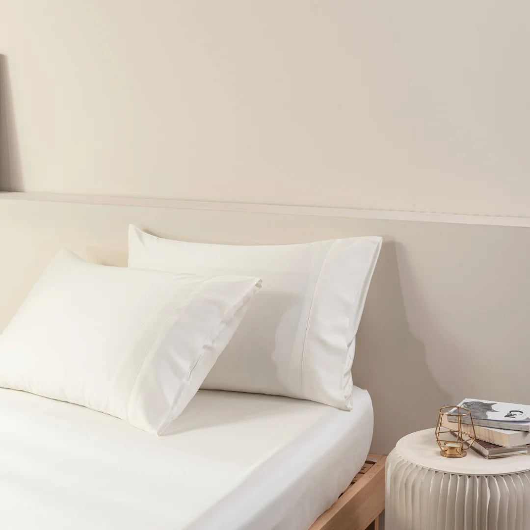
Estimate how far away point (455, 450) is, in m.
1.483
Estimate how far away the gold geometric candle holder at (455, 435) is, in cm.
154.6
